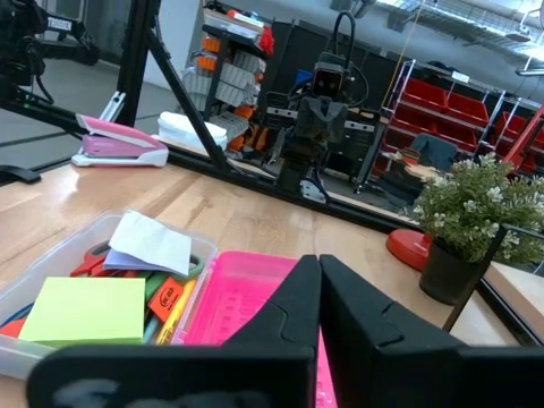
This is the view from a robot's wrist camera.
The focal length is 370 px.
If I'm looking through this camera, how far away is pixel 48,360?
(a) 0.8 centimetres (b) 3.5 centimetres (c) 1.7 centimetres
(b) 3.5 centimetres
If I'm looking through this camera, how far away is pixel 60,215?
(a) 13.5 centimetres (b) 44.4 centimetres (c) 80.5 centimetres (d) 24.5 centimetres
(b) 44.4 centimetres
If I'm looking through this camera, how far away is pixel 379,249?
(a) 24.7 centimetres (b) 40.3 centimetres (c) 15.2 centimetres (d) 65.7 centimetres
(d) 65.7 centimetres
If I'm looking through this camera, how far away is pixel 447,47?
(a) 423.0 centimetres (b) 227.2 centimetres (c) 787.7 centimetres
(a) 423.0 centimetres
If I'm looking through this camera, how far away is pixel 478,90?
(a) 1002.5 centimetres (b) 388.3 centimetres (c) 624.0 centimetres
(b) 388.3 centimetres
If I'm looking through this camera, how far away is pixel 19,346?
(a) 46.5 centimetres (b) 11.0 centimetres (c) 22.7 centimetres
(c) 22.7 centimetres
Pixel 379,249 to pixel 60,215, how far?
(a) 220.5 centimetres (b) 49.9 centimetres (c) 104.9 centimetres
(b) 49.9 centimetres
